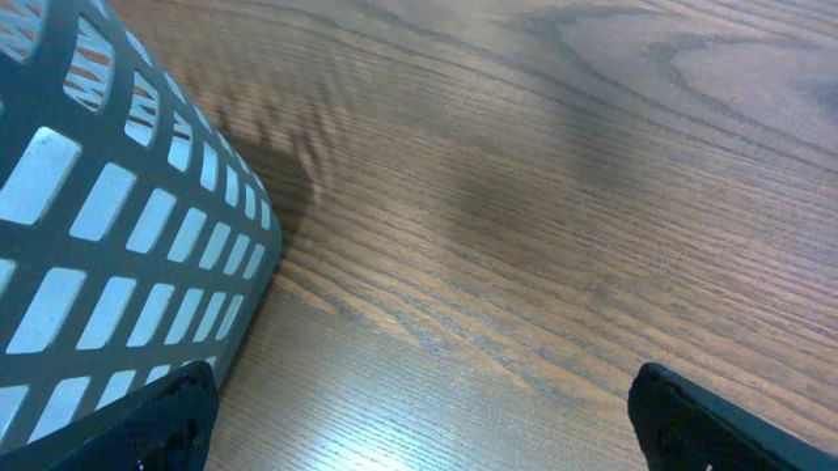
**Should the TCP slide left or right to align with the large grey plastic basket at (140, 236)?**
left

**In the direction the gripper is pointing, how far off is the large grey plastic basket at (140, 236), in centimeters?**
about 6.5 cm

